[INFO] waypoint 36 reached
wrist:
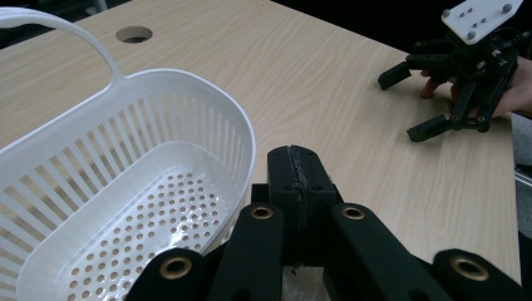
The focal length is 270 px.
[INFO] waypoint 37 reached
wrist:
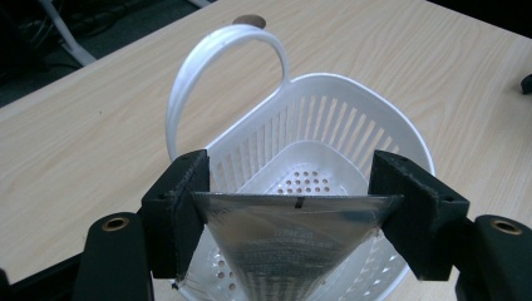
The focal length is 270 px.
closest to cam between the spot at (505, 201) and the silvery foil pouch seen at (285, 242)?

the silvery foil pouch seen at (285, 242)

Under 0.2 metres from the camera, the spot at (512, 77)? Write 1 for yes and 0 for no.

0

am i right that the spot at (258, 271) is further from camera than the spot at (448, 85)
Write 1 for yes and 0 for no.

0

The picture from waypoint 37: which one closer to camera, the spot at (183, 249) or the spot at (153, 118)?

the spot at (183, 249)

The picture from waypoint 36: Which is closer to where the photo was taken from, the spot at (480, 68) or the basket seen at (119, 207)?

the basket seen at (119, 207)

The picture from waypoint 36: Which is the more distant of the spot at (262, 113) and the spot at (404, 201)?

the spot at (262, 113)

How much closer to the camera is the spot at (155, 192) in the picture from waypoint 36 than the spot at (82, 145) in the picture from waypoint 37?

0.038 metres

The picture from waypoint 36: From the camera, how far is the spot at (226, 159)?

0.220 metres

